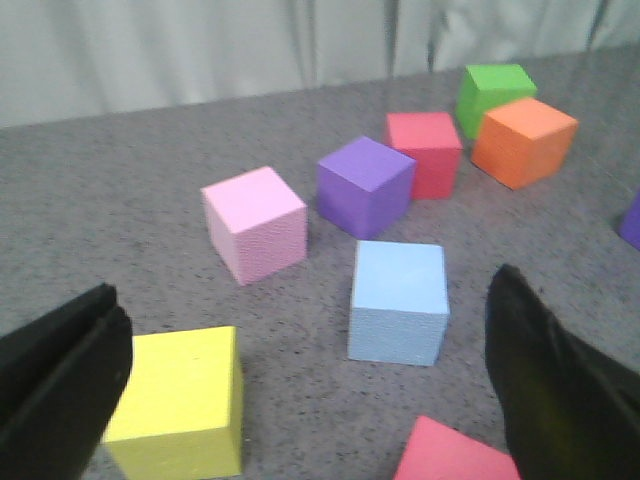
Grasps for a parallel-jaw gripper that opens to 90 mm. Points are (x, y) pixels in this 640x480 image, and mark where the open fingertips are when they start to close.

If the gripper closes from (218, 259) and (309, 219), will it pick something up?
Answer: Yes

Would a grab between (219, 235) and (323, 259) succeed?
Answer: No

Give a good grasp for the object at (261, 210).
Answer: [[204, 246], [311, 217]]

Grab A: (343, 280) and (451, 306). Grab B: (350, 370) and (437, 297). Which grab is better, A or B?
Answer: A

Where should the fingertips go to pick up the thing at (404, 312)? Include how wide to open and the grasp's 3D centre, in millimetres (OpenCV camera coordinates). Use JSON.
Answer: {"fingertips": [[337, 299], [454, 309]], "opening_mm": 81, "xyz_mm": [52, 60, 342]}

